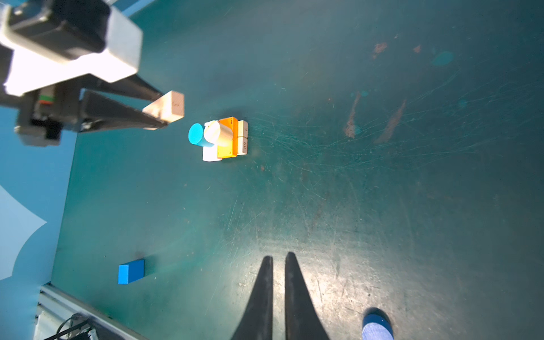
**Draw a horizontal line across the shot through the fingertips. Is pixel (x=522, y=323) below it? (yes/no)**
Yes.

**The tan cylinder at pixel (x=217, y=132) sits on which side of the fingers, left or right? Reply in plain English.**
Left, I think.

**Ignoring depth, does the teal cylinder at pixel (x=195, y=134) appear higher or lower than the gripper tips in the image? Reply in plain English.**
The teal cylinder at pixel (x=195, y=134) is higher in the image.

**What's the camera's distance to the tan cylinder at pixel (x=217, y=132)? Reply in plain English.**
It's 0.264 metres away.

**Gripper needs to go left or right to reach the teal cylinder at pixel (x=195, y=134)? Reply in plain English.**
From what I can see, left.

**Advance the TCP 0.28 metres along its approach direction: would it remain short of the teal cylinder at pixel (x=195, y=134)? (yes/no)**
No

